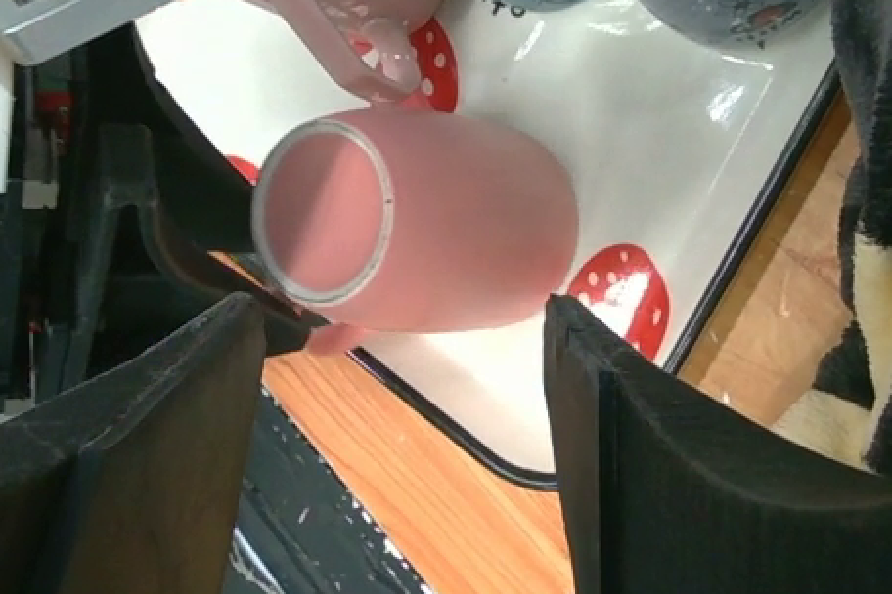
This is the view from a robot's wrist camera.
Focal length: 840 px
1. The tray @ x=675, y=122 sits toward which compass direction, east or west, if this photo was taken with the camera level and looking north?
East.
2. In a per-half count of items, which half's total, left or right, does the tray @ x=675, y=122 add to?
Right.
